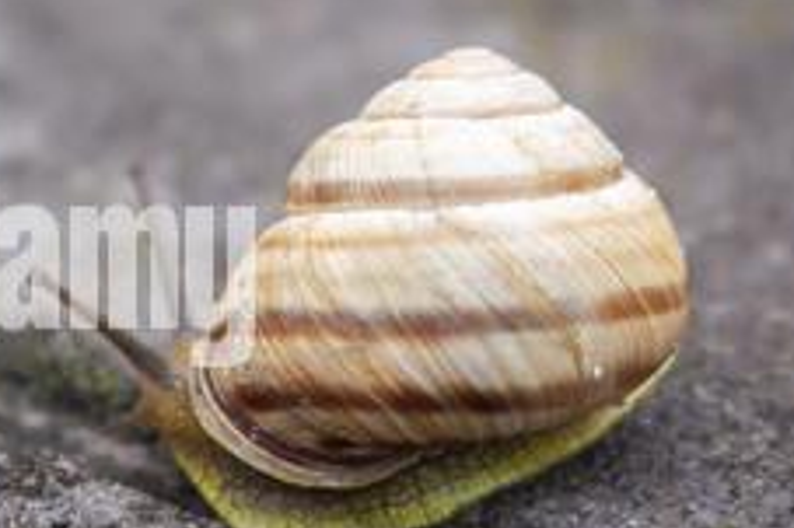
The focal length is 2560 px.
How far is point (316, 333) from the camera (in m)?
0.15
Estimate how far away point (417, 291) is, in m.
0.15
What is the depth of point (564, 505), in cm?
15.4
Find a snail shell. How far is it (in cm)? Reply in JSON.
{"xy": [442, 284], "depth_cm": 15.1}
